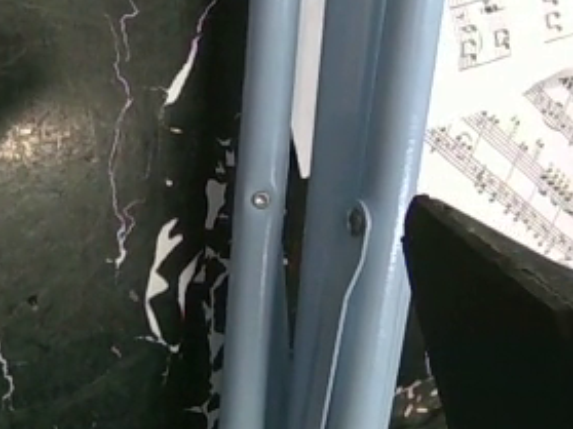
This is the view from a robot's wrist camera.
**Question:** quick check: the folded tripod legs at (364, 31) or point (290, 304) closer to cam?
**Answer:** The folded tripod legs at (364, 31) is the nearer one.

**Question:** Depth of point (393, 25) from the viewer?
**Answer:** I'd estimate 18.5 centimeters.

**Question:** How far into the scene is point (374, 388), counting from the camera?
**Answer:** Approximately 20.6 centimeters.

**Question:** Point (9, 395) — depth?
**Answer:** It's roughly 19.9 centimeters from the lens.

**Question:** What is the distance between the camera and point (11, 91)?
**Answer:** Somewhere near 17.7 centimeters.

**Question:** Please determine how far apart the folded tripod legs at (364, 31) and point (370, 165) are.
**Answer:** roughly 3.2 centimeters

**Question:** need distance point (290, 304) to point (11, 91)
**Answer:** Around 10.2 centimeters.

